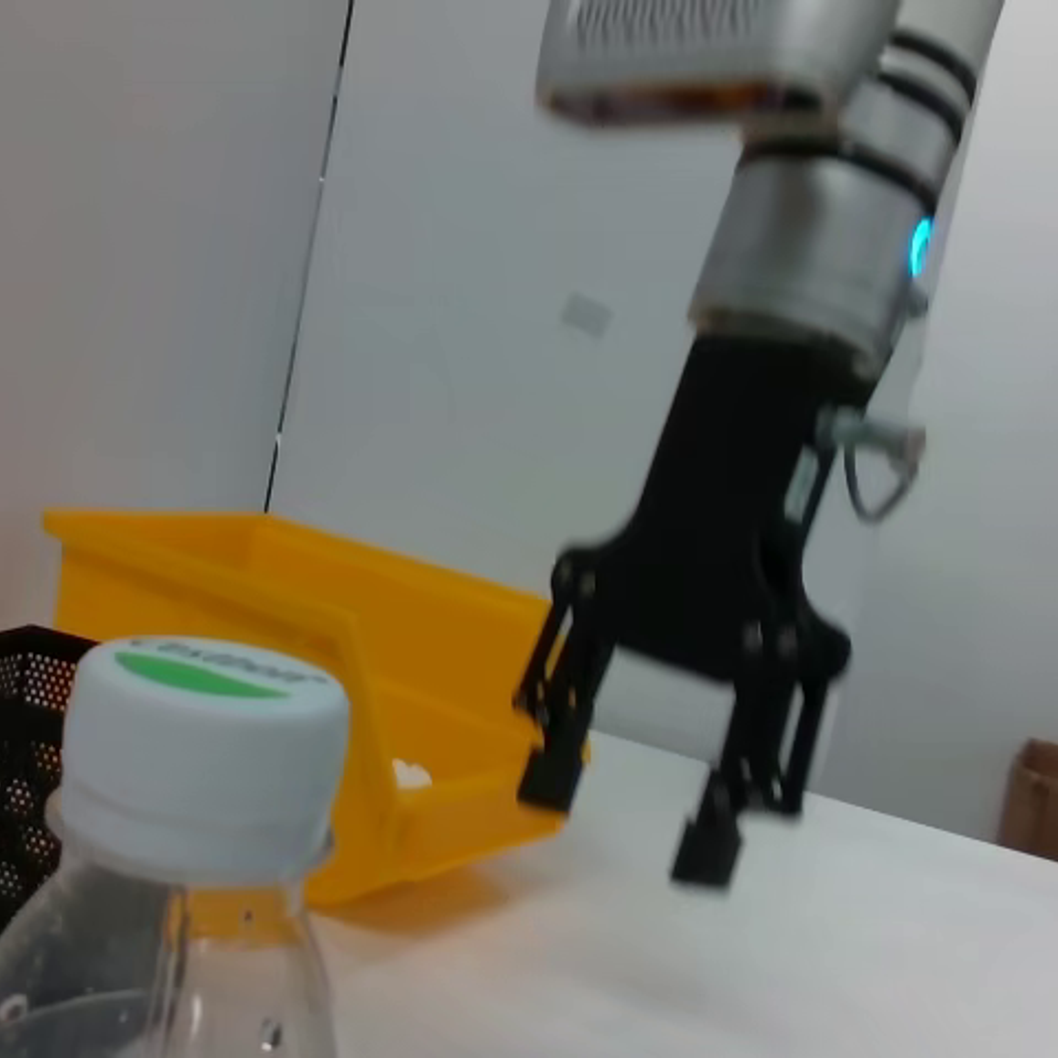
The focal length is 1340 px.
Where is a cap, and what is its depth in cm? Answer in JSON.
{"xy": [201, 743], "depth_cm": 13.2}
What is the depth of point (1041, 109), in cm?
238.4
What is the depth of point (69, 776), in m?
0.140
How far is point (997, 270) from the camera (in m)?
2.447
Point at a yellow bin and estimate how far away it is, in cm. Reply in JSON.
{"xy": [426, 644], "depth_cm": 64.2}
